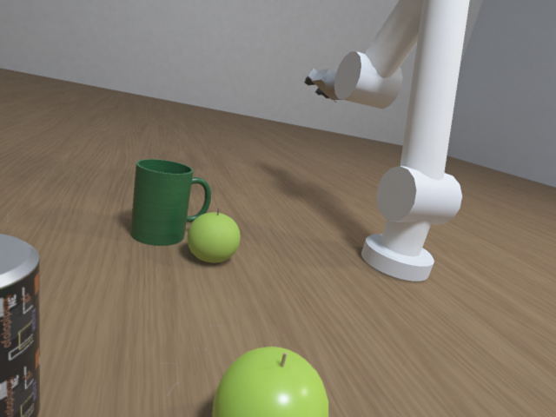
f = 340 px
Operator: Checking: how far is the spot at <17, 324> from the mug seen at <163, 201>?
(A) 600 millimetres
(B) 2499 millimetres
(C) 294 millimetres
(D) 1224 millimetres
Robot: C
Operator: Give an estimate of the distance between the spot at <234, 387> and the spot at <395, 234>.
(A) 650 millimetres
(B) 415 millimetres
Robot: B
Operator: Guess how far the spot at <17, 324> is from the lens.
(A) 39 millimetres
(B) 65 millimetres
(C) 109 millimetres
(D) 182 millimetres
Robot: D
